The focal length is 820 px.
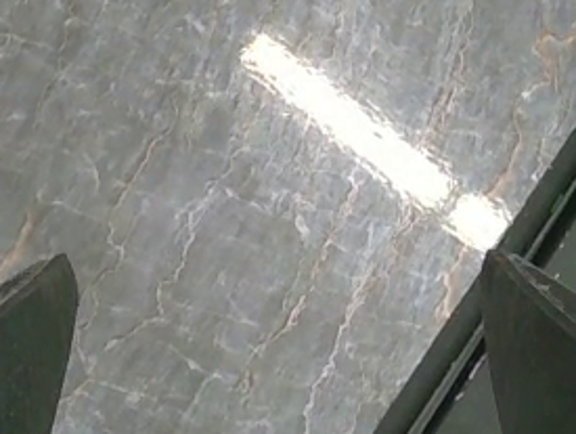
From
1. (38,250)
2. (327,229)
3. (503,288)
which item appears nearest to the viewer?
(503,288)

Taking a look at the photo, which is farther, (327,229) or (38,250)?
(327,229)

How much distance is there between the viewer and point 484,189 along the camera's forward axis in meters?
0.398

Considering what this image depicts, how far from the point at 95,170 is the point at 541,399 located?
27.0cm

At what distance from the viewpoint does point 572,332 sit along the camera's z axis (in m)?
0.103

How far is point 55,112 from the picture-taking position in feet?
1.145

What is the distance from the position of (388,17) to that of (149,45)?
0.370ft

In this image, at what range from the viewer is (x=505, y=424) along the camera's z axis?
135 millimetres

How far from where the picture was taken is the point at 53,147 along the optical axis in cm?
35.0

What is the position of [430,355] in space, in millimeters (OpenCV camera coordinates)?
(68, 65, 395)

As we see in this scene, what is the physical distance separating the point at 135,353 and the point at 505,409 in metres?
0.251

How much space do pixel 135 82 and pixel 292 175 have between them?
81mm

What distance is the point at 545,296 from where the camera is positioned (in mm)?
117

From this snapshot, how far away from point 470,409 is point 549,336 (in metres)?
0.303

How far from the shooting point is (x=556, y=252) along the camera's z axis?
0.408m

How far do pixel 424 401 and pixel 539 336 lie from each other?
11.40 inches

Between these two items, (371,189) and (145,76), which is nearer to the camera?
(145,76)

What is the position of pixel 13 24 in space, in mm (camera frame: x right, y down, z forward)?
(-117, -82, 343)

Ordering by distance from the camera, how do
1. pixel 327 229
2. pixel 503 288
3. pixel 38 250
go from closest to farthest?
pixel 503 288 → pixel 38 250 → pixel 327 229

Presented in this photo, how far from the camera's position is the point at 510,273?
0.131m

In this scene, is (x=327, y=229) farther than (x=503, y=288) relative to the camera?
Yes

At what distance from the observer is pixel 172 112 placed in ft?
1.184

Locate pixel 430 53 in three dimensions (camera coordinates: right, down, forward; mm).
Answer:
(68, -78, 389)
